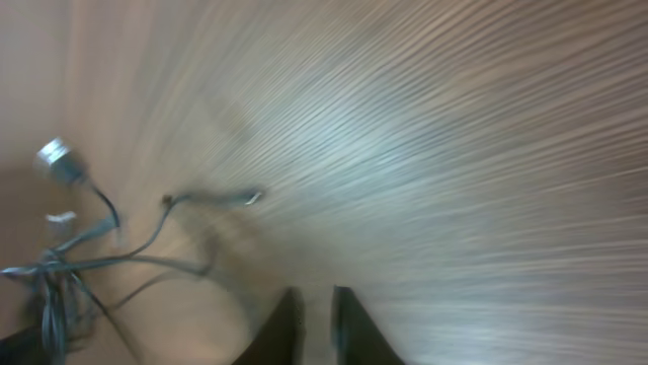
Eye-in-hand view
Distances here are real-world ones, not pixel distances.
dist pixel (170, 226) to pixel (134, 73)?
Answer:
18.5cm
Say which is nearer to the lens: pixel (456, 272) or pixel (175, 116).
Answer:
Pixel (456, 272)
Need the closer of pixel (115, 71) and pixel (264, 136) to the camera.
Answer:
Pixel (264, 136)
Estimate the camera's range to pixel (170, 226).
Answer:
41.0cm
How far is pixel (134, 73) from where the picture was taken?
Answer:
36.9cm
Give an estimate of the distance between pixel (264, 136) and pixel (115, 71).
Answer:
29.8cm
Let me know the depth of pixel (646, 249).
Answer:
10.9cm
